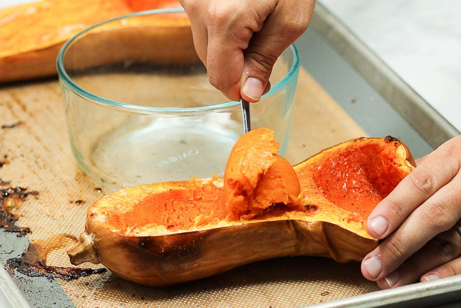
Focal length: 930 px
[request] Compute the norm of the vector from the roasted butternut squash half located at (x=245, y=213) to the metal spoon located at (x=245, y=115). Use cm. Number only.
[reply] 7.7
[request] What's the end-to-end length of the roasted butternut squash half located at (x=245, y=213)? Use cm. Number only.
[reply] 23.7
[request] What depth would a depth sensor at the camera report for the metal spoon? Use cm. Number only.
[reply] 66.0
